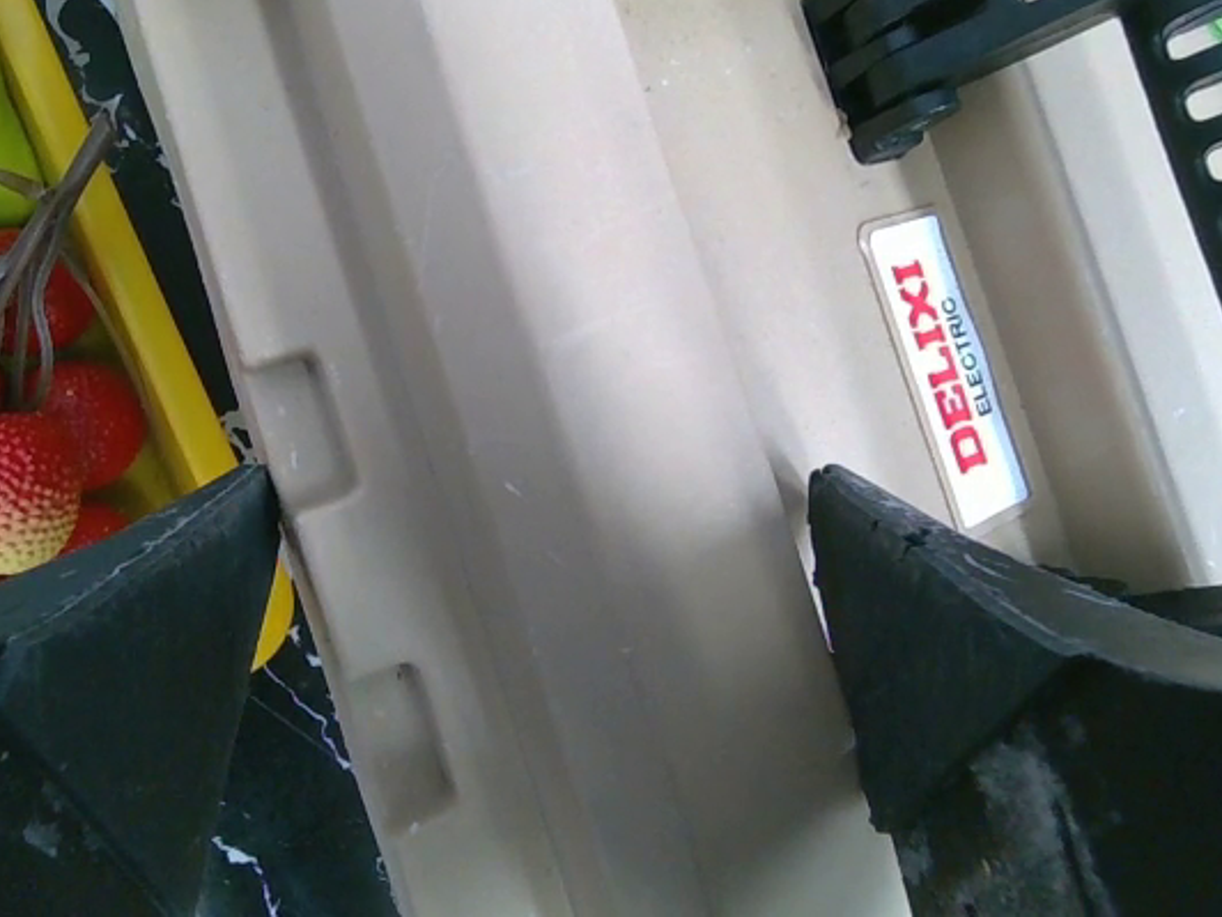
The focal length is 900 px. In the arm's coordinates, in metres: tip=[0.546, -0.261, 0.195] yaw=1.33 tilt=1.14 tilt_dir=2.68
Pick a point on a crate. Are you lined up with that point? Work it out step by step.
Crate: pixel (115, 274)
Going straight down, the gripper lands at: (543, 489)
Gap right in the image ≈ -0.072 m
Gap up in the image ≈ 0.058 m
Image right, in the arm's axes = (cos(yaw), sin(yaw)) = (cos(1.33), sin(1.33)) = (0.238, 0.971)
Image up, in the arm's axes = (-sin(yaw), cos(yaw)) = (-0.971, 0.238)
Move = gap right × image right + gap up × image up = -0.072 × (0.238, 0.971) + 0.058 × (-0.971, 0.238) = (-0.073, -0.056) m
New position = tip + move = (0.546, -0.261) + (-0.073, -0.056) = (0.473, -0.317) m
Length of the move = √((-0.073)² + (-0.056)²) = 0.092 m
Lined up (within 0.02 m)? 0.092 ≥ 0.02, so no
